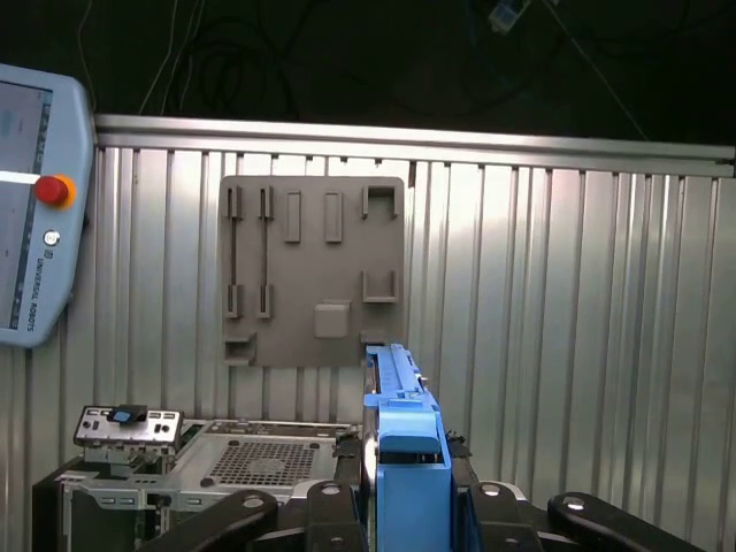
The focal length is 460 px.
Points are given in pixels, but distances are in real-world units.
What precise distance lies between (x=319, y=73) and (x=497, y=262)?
104.9 cm

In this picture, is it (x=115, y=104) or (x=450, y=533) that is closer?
(x=450, y=533)

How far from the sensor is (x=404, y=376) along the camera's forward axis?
0.187 metres

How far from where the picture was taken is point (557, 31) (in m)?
1.348

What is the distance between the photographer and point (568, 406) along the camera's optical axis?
539mm

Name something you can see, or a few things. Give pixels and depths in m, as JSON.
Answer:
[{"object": "teach pendant", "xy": [29, 219], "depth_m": 0.486}, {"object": "grey slotted fixture plate", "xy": [316, 230], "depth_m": 0.516}]

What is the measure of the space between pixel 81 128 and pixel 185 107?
0.964 m

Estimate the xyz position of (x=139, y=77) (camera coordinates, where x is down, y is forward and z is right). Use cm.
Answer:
(-60.8, 134.2, -68.0)

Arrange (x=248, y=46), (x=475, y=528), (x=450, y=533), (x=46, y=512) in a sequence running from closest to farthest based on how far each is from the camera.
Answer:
1. (x=475, y=528)
2. (x=450, y=533)
3. (x=46, y=512)
4. (x=248, y=46)

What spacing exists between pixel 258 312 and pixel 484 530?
1.417 ft

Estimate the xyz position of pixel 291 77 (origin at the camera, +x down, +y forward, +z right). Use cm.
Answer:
(-60.5, 134.2, -22.7)

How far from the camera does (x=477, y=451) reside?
0.538 m

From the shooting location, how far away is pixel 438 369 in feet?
1.756

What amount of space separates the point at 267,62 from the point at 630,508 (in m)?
1.366

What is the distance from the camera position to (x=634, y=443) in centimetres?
54.2

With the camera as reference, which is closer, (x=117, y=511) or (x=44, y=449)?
(x=117, y=511)

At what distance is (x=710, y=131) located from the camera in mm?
1379

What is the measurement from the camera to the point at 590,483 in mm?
542
